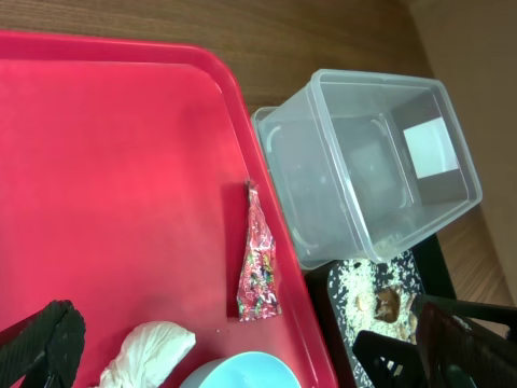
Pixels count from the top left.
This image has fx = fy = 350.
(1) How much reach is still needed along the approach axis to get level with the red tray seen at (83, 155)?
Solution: I'd say 182 millimeters.
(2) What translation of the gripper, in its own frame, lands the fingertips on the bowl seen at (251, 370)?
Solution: Move 1 millimeter right, 189 millimeters down and 128 millimeters forward.
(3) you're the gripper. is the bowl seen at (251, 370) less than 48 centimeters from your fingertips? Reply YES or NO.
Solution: YES.
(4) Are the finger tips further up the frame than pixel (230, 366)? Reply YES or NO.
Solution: YES.
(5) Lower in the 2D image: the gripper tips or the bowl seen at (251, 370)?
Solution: The bowl seen at (251, 370) is lower in the 2D image.
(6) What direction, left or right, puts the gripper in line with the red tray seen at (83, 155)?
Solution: Confirmed: left.
